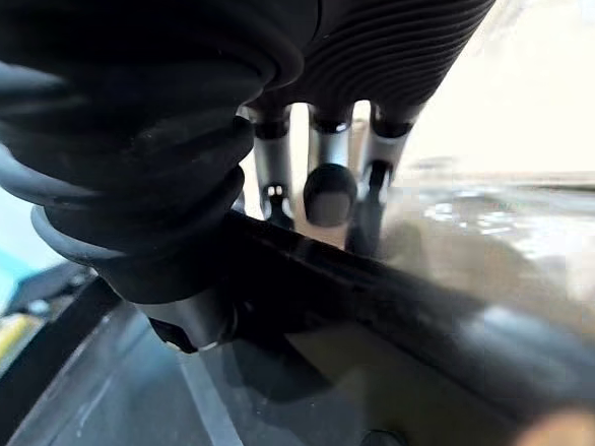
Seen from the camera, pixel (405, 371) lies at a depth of 7.7 centimetres.
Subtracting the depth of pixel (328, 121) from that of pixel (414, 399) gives -4.3 centimetres.
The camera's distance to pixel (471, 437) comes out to 6.6 centimetres.
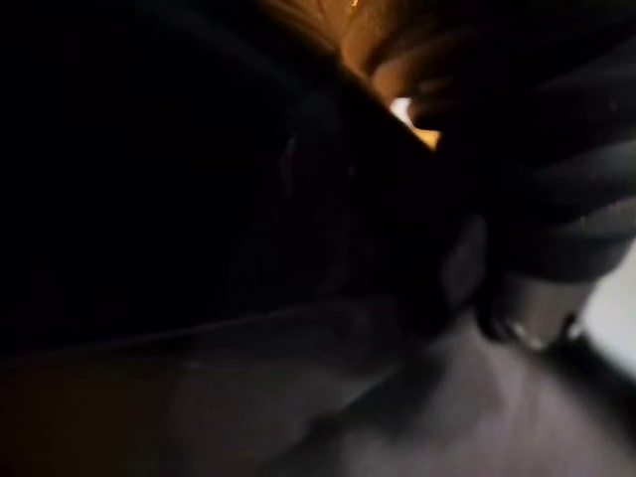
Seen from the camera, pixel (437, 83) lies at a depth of 7.9 centimetres.
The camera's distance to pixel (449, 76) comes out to 7.7 centimetres.
